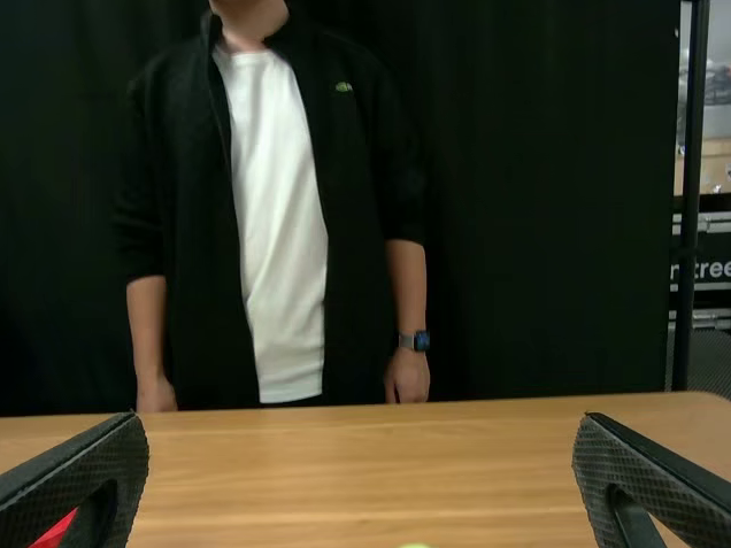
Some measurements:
Question: Can you tell if the spot at (371, 368) is closer to the camera than the spot at (621, 517)?
[A] No [B] Yes
Answer: A

Question: between the spot at (332, 87) and the spot at (349, 445) which is further from camera
[A] the spot at (332, 87) [B] the spot at (349, 445)
Answer: A

Question: The spot at (255, 255) is how far from the camera?
[A] 338 mm [B] 701 mm
Answer: B

Question: Which is further off, the spot at (184, 47) or the spot at (697, 44)?
[A] the spot at (184, 47) [B] the spot at (697, 44)
Answer: B

